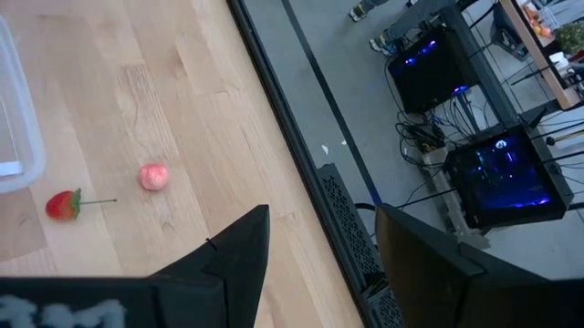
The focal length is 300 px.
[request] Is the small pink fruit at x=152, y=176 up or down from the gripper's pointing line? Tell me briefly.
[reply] Move down.
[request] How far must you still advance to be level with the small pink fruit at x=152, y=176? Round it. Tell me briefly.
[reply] 19 centimeters from the fingertips.
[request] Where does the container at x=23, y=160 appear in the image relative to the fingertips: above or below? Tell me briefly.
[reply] The container at x=23, y=160 appears above the fingertips in the image.
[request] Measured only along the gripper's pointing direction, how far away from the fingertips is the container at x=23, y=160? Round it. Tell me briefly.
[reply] The container at x=23, y=160: 13 centimeters.
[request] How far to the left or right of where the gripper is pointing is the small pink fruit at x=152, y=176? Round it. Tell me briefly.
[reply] 16 centimeters to the left.
